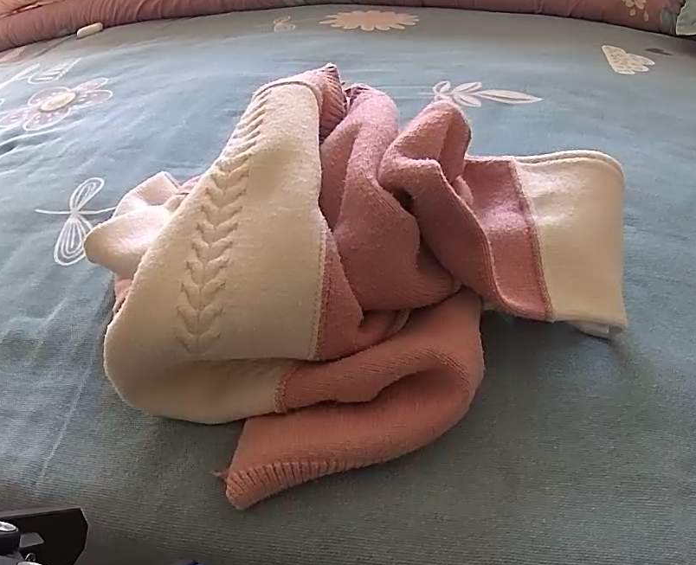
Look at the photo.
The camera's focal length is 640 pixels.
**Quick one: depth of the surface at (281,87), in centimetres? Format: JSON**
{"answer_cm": 37.0}

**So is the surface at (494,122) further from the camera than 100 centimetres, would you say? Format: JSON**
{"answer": false}

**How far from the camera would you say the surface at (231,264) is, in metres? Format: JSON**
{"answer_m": 0.286}

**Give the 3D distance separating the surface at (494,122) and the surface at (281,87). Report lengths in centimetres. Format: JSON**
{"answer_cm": 29.0}

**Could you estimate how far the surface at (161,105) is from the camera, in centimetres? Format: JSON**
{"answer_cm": 71.1}

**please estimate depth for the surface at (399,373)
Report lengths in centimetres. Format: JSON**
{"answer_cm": 28.8}

